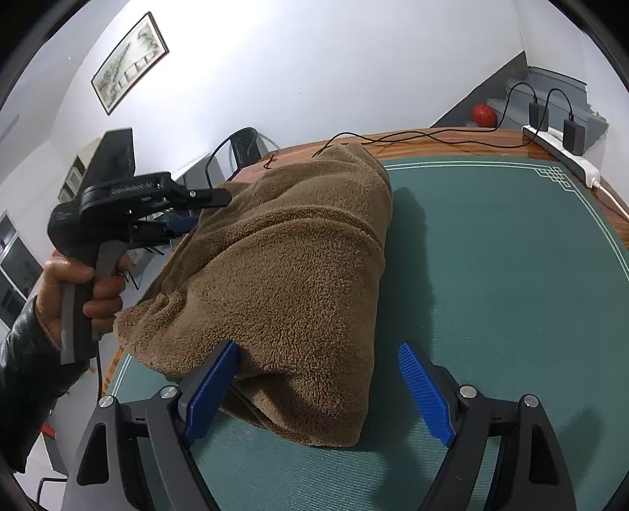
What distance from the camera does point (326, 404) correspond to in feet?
0.361

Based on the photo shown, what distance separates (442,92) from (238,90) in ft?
5.164

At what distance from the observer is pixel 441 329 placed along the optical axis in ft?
0.592

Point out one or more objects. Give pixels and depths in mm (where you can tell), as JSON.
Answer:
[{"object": "mat", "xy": [491, 275], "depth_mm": 194}, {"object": "white power strip", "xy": [566, 157]}]

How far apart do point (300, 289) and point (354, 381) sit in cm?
5.7

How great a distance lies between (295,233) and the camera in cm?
14.7

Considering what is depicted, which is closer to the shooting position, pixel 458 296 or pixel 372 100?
pixel 458 296

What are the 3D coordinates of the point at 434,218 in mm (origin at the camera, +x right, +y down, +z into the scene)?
(144, -73, 267)

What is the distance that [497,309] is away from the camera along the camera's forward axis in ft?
0.557

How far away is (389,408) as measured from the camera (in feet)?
0.488

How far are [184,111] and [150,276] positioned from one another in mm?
1689

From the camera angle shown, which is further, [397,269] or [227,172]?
[227,172]

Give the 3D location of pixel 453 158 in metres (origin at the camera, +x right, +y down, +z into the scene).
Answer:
(0.244, -0.214, 0.348)

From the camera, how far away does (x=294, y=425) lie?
0.372 feet

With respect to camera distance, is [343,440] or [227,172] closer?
[343,440]

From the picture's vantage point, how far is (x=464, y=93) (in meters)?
1.148

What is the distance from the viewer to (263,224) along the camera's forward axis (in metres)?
0.155

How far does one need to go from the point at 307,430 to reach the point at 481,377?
4.93 inches
